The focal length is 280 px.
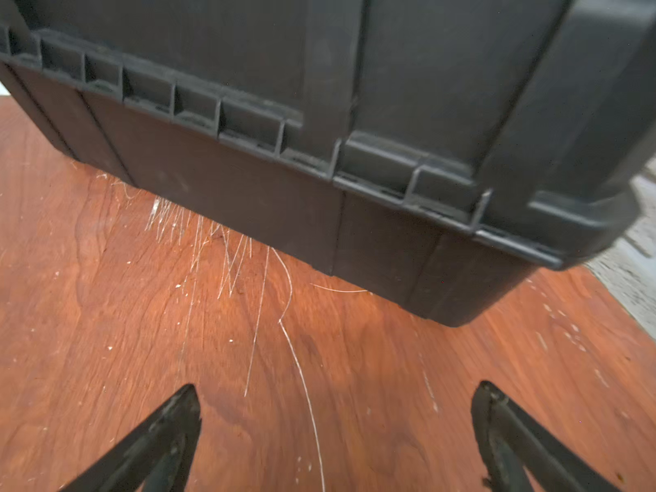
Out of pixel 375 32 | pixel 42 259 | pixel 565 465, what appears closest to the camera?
pixel 565 465

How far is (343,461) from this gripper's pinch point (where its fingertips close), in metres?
0.07

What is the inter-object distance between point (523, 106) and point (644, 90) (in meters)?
0.03

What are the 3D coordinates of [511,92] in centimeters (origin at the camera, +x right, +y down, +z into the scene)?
(5.5, -4.3, 7.9)

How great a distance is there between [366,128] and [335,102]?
1.5 cm

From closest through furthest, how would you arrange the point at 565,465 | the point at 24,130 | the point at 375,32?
the point at 565,465 < the point at 375,32 < the point at 24,130

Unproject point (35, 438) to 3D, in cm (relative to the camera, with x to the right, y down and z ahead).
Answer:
(-14.0, 8.6, 14.0)

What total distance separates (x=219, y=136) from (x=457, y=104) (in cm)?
10.2

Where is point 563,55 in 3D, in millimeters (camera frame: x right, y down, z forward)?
(60, -45, 67)

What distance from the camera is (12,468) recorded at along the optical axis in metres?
0.13

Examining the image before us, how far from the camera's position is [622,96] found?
2.68 inches

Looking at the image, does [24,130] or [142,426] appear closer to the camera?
[142,426]

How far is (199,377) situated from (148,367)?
0.098 feet

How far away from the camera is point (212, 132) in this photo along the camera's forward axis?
5.09 inches

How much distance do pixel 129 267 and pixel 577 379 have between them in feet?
1.01

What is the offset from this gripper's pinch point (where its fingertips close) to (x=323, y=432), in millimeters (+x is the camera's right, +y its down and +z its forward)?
(-7, 41, 49)

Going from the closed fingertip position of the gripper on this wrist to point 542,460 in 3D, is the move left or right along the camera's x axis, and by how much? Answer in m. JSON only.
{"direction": "right", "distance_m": 0.045}

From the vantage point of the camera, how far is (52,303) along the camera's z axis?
18.0cm

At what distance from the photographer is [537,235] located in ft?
0.32

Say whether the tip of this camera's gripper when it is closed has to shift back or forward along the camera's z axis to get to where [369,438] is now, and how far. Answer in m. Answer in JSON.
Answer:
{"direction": "forward", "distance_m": 0.048}

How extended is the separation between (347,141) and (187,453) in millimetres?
115

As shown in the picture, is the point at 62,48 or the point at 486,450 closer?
the point at 486,450

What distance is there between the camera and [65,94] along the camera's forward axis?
0.18 meters

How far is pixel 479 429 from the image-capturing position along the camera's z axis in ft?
0.30

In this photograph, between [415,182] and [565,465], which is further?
[415,182]

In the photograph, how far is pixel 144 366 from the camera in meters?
0.16

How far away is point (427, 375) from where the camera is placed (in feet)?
0.54
